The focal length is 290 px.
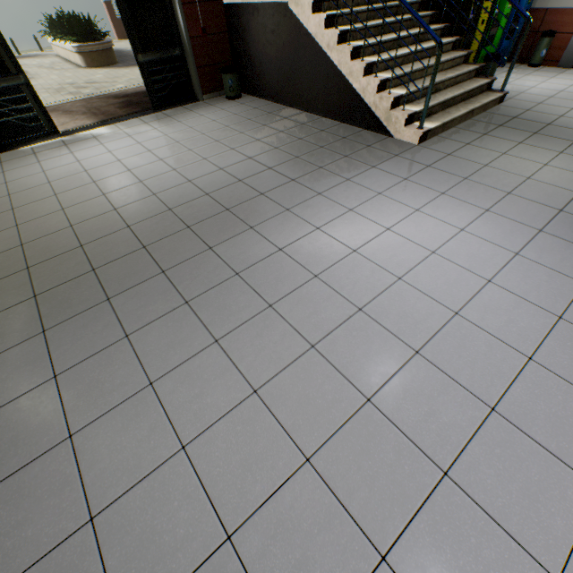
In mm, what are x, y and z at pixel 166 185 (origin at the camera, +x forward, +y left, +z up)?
(3857, 1621, 1356)

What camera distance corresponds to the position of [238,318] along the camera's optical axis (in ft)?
7.37

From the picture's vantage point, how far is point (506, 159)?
3.79 m

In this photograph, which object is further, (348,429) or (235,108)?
(235,108)

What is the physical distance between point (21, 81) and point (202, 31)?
3.46m

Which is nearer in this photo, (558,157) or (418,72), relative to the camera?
(558,157)

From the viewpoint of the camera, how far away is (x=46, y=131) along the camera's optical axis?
216 inches

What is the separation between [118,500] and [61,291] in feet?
6.27

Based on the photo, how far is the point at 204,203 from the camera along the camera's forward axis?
348cm

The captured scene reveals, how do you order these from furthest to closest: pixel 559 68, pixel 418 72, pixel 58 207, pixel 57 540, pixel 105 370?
pixel 559 68
pixel 418 72
pixel 58 207
pixel 105 370
pixel 57 540

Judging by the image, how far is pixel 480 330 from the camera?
2.04m

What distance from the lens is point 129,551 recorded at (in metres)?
1.34

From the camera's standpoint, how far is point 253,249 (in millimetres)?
2820

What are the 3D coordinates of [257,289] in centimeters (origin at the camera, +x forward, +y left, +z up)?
(245, 25, -3)

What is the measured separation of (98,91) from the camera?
10602mm

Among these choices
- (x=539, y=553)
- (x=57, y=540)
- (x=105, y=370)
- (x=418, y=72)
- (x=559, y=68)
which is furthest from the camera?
(x=559, y=68)

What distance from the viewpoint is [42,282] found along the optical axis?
2.67m

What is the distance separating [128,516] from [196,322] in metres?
1.19

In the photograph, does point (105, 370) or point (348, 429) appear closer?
point (348, 429)

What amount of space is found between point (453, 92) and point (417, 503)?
231 inches

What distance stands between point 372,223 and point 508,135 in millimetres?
3195

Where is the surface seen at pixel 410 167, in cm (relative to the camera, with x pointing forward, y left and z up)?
(379, -164, 157)

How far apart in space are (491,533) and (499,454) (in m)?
0.37
